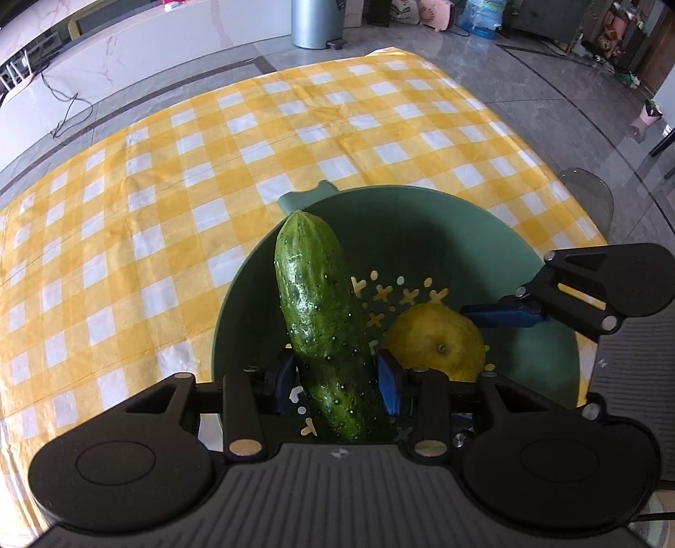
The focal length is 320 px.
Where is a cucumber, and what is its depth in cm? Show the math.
Location: (324, 322)
Opposite edges: (290, 338), (362, 319)
Size in the image = √((362 − 290)² + (338 − 319)²) = 74 px
True size ≈ 3.4 cm
Distance = focal length × true size ÷ size in the image = 320 × 3.4 ÷ 74 = 14.7 cm
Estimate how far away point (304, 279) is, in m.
0.135
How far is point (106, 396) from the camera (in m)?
0.184
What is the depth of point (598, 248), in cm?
12.0
